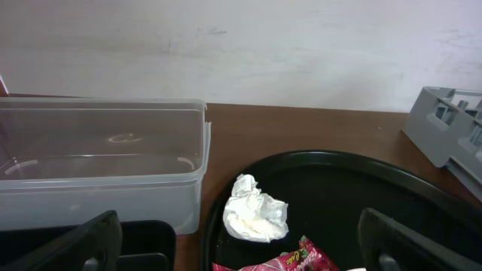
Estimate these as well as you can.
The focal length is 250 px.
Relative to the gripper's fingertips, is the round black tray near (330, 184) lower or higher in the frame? Higher
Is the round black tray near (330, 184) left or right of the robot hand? Right
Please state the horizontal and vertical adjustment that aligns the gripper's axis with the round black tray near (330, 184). Right 135 mm / down 162 mm
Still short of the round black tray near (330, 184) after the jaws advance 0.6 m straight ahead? No
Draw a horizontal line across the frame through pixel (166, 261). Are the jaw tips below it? No
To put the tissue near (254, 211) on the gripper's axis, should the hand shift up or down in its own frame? Down
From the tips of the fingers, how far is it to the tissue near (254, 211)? 200 mm
